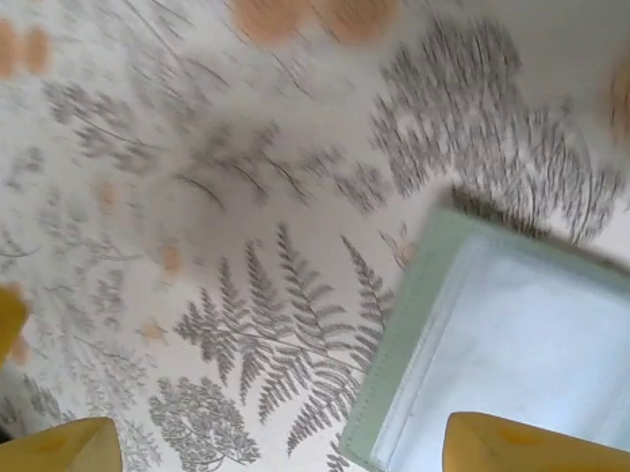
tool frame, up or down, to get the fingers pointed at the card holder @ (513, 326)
down
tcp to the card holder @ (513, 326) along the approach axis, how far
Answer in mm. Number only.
71
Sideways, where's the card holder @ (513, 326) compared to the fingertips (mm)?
right by 76
